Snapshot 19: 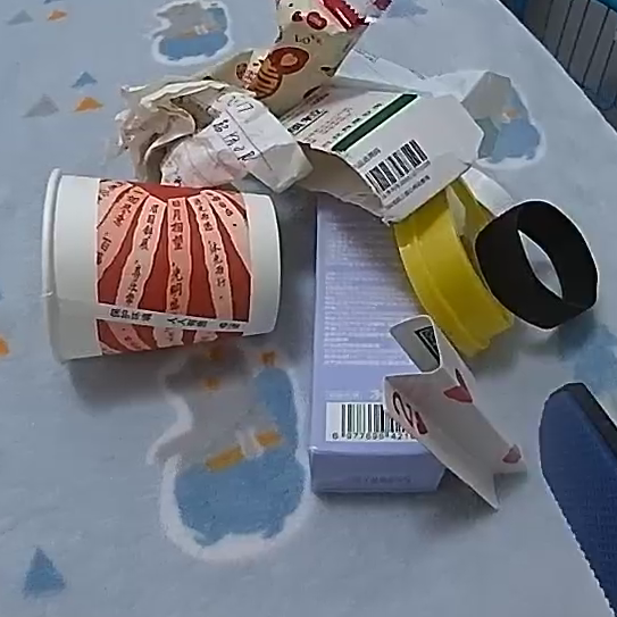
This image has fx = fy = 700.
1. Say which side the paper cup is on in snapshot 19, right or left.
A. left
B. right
A
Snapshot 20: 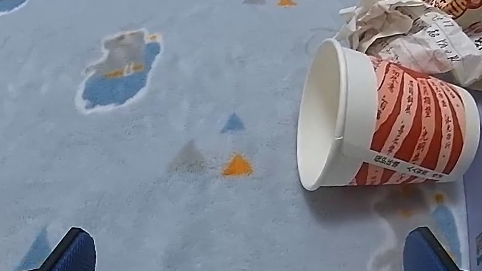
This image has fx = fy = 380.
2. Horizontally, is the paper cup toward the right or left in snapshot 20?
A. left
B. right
B
